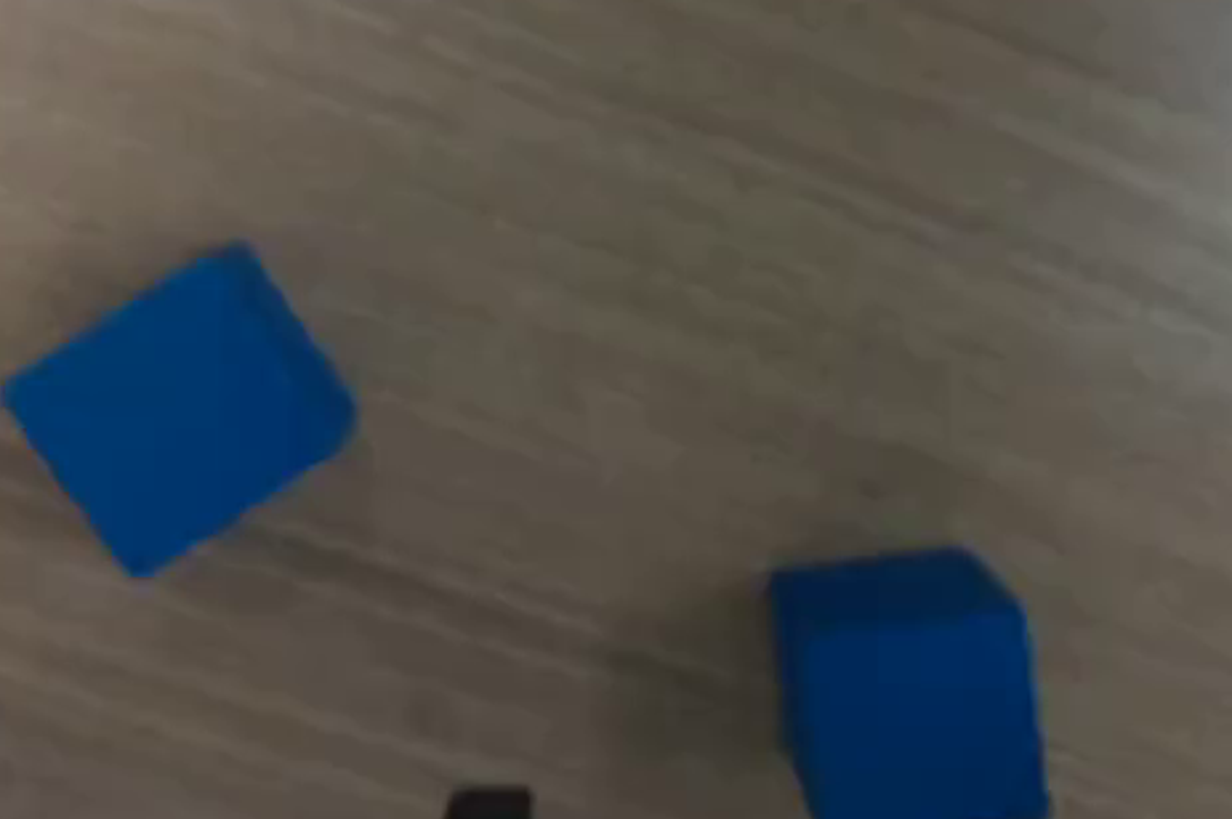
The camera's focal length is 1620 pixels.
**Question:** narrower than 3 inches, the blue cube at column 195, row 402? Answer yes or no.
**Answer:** Yes.

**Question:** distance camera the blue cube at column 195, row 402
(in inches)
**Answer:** Around 7 inches.

